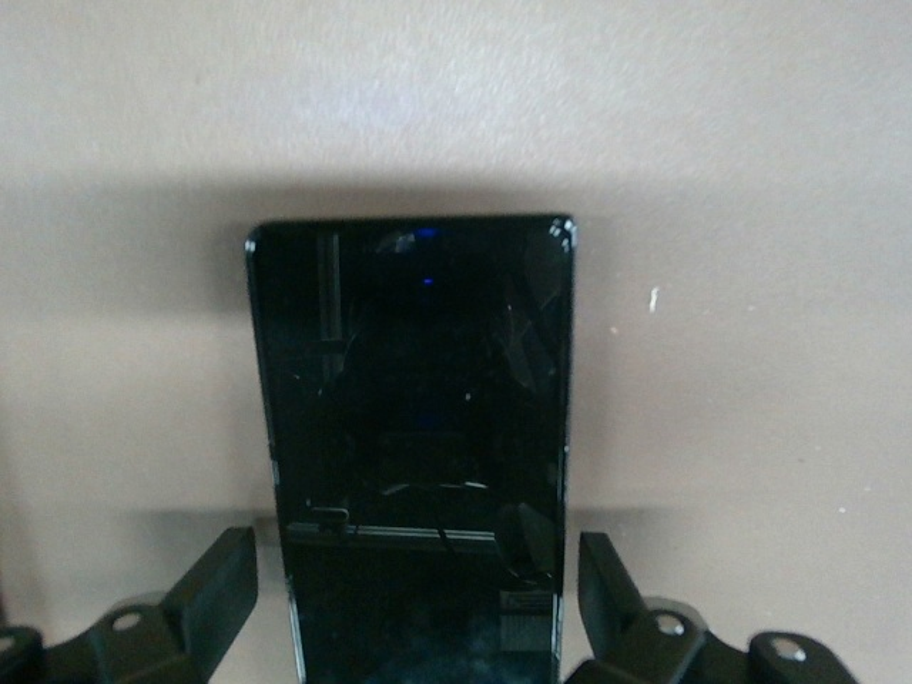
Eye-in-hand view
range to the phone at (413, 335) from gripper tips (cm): 7.5
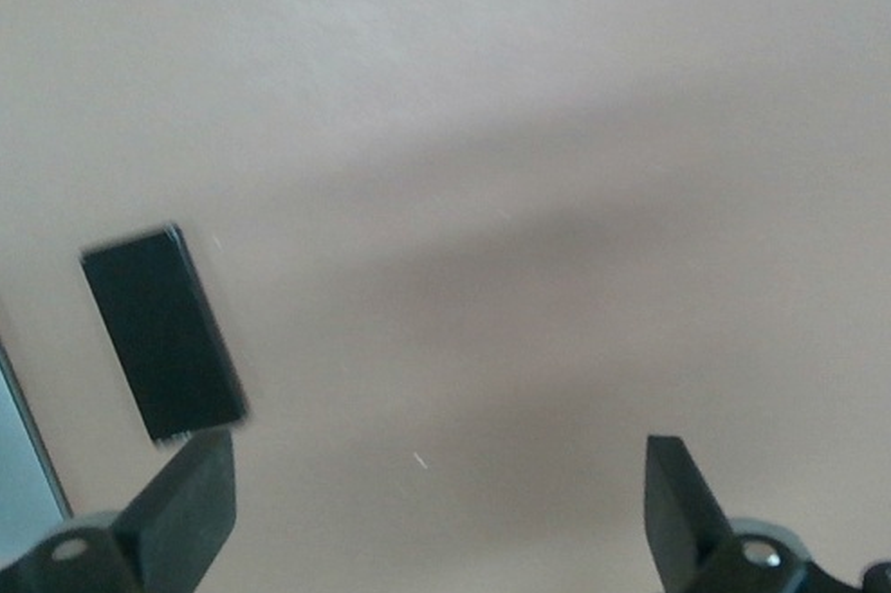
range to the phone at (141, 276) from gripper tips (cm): 41.5
